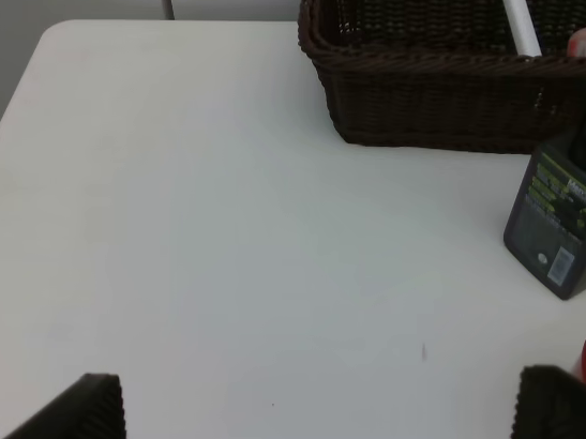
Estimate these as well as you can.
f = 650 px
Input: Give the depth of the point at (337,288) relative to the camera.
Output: ~45.9 cm
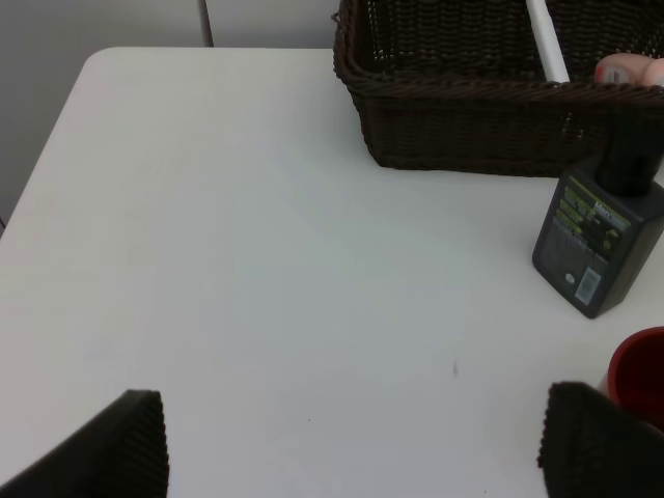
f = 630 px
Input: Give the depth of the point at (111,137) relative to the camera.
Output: ~57.7 cm
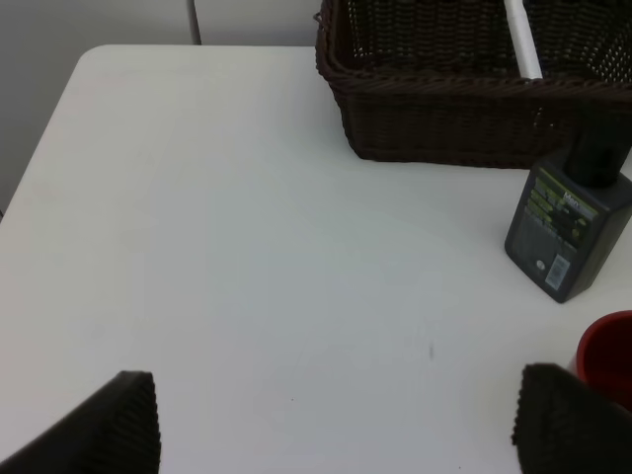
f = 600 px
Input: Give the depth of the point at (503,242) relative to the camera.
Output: ~49.8 cm
